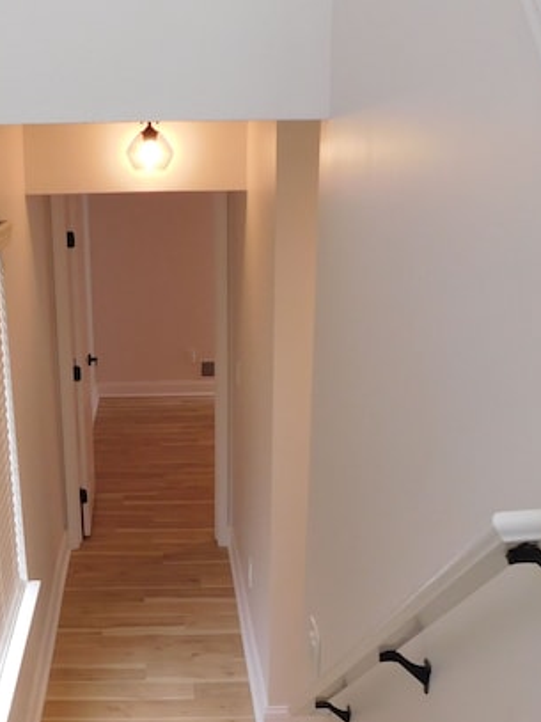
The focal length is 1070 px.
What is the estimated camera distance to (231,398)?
19.8 ft

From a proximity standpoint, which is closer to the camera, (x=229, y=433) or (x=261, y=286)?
(x=261, y=286)

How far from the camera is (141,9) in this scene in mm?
2317

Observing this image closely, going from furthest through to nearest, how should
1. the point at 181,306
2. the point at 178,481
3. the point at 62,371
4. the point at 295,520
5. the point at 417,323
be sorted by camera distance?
the point at 181,306
the point at 178,481
the point at 62,371
the point at 295,520
the point at 417,323

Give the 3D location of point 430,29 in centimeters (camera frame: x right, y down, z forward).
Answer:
(22, -46, 159)

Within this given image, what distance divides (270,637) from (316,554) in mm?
1714

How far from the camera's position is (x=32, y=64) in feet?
7.59

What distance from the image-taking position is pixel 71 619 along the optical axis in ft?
17.5

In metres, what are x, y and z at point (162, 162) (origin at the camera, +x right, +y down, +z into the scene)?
(-0.47, -0.85, 4.69)

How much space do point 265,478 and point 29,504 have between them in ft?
3.34

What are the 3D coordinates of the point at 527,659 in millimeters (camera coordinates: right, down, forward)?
(296, 345, 1250)

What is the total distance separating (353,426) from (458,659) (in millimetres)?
770

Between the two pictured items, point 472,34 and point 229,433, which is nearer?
point 472,34

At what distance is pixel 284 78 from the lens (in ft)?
7.81

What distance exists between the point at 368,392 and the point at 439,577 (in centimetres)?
77

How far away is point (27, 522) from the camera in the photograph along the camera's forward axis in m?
4.39

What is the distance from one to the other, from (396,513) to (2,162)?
2.68 metres

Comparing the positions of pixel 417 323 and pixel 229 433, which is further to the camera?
pixel 229 433

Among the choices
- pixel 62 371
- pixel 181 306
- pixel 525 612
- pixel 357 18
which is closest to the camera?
pixel 525 612

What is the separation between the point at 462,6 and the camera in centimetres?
144

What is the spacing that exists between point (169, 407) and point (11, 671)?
17.0 feet

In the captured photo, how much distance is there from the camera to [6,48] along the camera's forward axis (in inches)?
90.5

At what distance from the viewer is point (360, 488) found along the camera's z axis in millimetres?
2161
